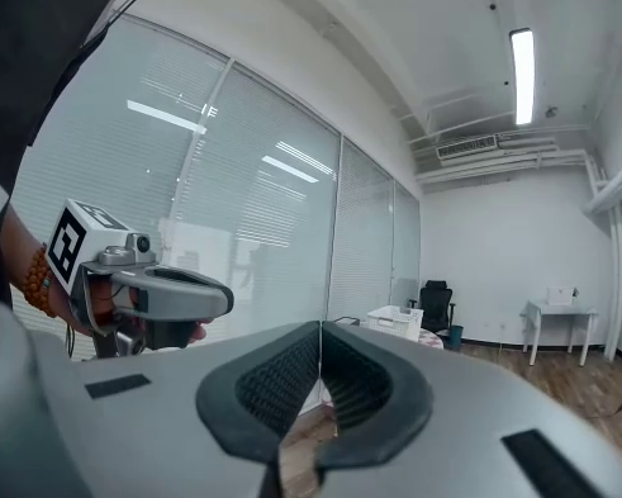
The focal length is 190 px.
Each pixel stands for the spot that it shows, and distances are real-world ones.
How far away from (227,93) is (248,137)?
317mm

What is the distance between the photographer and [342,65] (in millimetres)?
1583

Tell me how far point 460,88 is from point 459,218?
6.615 ft

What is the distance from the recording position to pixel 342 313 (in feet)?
5.29

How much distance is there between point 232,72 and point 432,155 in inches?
128.52

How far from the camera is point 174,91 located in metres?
0.70

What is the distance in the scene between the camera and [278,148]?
3.820 ft

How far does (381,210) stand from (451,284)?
1925 mm

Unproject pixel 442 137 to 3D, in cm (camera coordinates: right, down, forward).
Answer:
(219.3, -184.0, 244.8)

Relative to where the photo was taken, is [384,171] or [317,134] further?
[384,171]

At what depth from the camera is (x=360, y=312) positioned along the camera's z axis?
1.79 metres

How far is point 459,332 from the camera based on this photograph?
2.42 meters

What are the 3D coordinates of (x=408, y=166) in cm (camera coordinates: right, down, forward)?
(155.3, -130.4, 264.8)

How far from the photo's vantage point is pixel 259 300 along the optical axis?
3.621 feet

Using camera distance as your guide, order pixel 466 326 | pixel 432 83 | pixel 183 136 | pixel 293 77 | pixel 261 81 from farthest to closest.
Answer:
pixel 466 326
pixel 432 83
pixel 293 77
pixel 261 81
pixel 183 136

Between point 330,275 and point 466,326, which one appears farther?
point 466,326

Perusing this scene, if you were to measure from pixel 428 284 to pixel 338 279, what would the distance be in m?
2.25

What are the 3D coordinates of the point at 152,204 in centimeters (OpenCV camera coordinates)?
(-72.0, -18.4, 72.2)

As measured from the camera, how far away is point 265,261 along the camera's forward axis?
1137 millimetres

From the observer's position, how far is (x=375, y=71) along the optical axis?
5.687 feet

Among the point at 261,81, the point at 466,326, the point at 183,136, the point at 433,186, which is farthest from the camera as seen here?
the point at 433,186

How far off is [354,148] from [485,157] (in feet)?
6.95
